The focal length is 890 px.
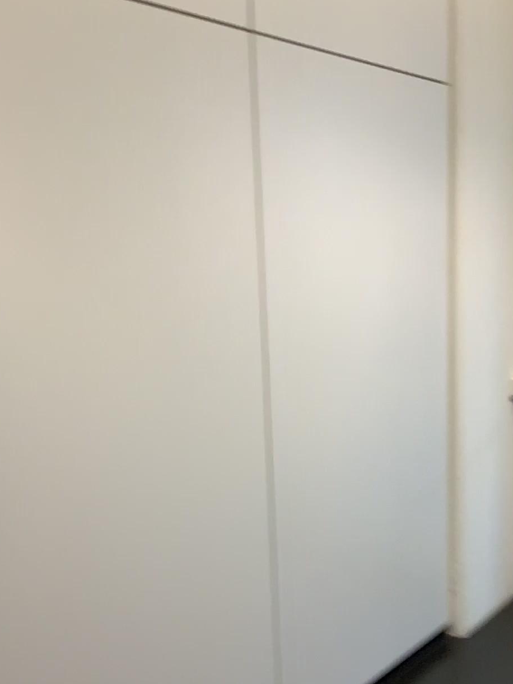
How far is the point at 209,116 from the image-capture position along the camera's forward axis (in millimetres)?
2366

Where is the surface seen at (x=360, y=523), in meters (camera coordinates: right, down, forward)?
(0.35, 0.61, 2.96)

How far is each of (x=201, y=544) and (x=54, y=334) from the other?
2.48 ft

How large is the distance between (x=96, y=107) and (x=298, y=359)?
3.23ft

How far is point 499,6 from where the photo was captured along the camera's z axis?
358 cm

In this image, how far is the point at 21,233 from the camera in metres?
1.90

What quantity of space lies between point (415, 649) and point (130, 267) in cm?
193

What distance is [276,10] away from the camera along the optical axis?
2.54 meters

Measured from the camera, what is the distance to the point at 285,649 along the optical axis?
8.87 ft

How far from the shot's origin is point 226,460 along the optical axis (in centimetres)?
246

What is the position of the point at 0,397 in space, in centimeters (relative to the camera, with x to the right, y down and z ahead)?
(-53, 12, 187)

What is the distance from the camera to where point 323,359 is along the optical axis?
110 inches

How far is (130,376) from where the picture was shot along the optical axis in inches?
85.0

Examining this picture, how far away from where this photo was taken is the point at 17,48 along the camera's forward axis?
74.0 inches

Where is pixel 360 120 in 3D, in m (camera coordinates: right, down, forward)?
(0.34, -0.71, 2.91)

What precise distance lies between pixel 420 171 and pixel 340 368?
865 millimetres

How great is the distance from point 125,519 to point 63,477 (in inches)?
9.3
